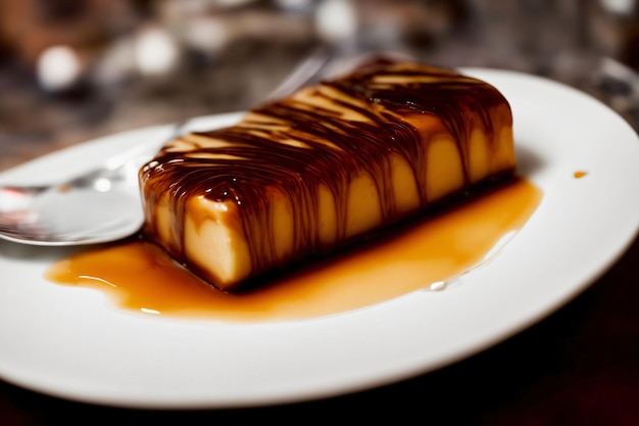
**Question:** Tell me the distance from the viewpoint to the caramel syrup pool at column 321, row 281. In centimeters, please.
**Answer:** 30.9

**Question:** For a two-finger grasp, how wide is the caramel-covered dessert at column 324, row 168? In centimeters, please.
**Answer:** 4.5

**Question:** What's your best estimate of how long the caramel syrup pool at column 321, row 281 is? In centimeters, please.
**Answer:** 13.4

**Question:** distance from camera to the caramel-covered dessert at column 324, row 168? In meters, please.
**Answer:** 0.317

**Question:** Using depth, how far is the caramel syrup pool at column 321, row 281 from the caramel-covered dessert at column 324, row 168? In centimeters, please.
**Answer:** 3.2

